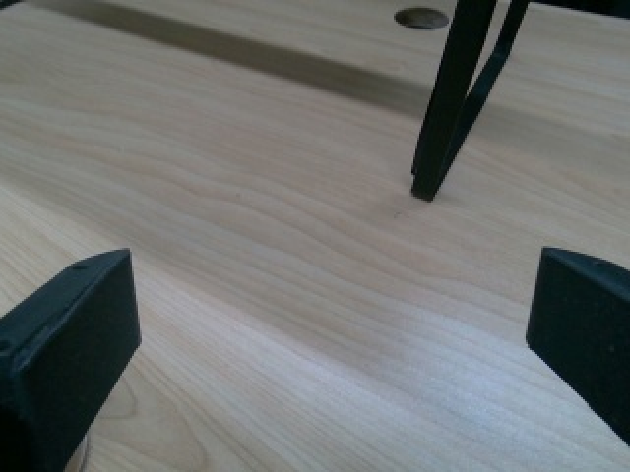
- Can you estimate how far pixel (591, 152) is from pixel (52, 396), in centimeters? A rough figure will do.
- 32 cm
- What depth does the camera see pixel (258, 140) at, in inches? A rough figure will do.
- 11 in
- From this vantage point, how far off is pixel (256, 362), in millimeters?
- 185 mm
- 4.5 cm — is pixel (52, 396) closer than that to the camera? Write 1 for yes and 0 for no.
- 0
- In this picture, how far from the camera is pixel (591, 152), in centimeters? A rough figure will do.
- 28 cm
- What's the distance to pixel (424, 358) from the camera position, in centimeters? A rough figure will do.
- 19 cm
